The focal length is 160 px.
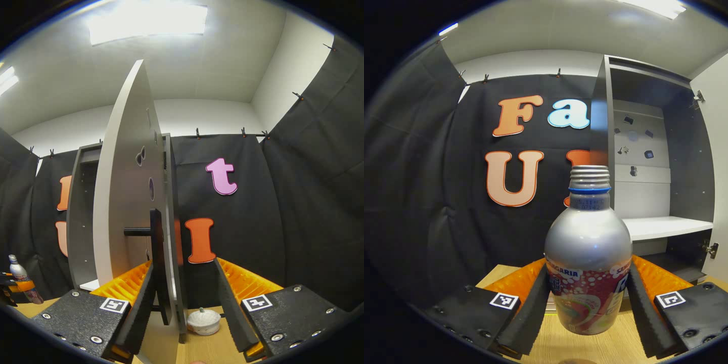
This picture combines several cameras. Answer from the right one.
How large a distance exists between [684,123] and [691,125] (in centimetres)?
5.3

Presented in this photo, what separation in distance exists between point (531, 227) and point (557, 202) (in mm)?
193

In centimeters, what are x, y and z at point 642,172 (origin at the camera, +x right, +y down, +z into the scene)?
(38.0, -4.6, 55.9)

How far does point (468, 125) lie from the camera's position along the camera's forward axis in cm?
85.0

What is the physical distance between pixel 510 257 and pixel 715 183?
982 mm

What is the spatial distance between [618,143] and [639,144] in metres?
0.096

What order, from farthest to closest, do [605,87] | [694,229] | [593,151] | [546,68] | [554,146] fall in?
[546,68] > [554,146] > [593,151] > [605,87] > [694,229]

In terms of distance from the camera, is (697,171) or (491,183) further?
(491,183)

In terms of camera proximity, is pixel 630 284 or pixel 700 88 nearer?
pixel 630 284

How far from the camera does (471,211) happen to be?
83.7 centimetres

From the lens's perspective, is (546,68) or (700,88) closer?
(700,88)

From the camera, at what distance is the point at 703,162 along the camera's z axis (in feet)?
1.092

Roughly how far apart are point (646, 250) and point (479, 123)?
1129mm

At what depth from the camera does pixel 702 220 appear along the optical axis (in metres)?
0.320

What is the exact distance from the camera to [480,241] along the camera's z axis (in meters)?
0.834

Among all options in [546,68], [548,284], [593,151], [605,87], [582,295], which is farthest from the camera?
[546,68]

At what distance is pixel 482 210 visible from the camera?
31.86 inches

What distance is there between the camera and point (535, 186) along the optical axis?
76.3cm

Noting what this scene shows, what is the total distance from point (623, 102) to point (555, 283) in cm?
80.6

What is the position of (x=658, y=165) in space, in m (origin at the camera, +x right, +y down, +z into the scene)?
(0.470, -0.082, 0.555)

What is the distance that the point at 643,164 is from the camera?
568mm

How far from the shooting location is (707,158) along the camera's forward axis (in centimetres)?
30.7

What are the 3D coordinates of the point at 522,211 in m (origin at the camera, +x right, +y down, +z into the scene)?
(-0.118, 0.157, 0.769)
